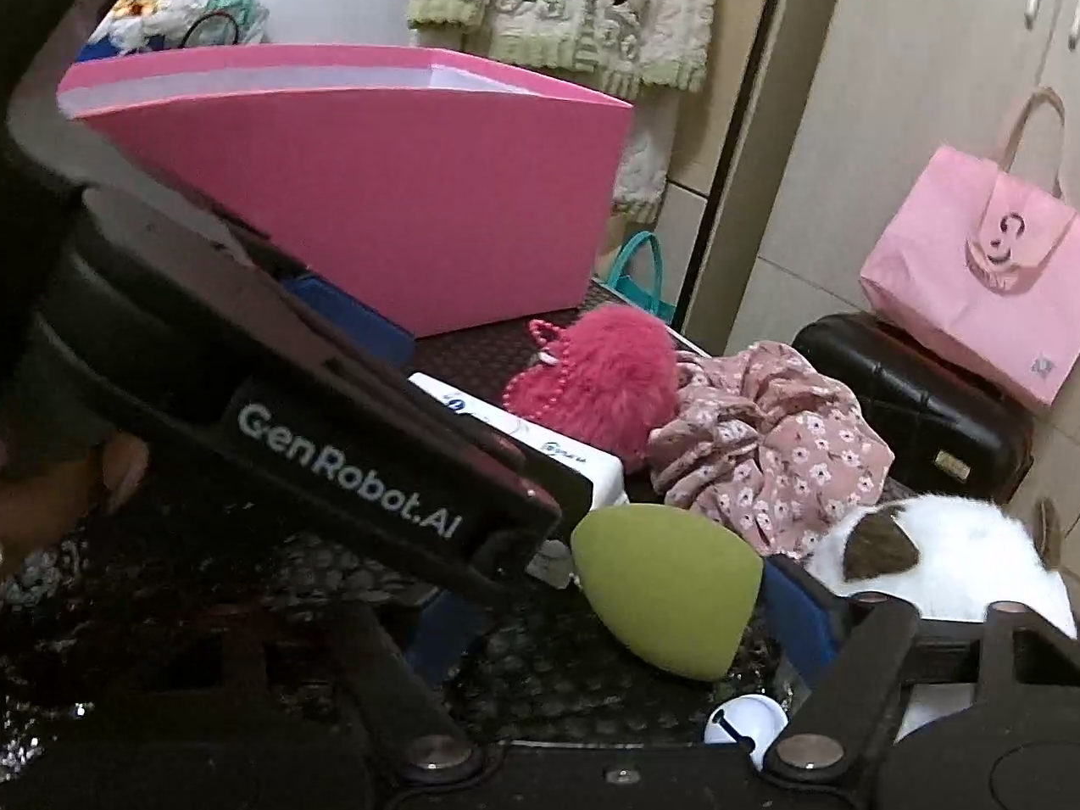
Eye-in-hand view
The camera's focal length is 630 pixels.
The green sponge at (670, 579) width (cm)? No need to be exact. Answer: roughly 5 centimeters
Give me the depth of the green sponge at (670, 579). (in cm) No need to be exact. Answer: roughly 14 centimeters
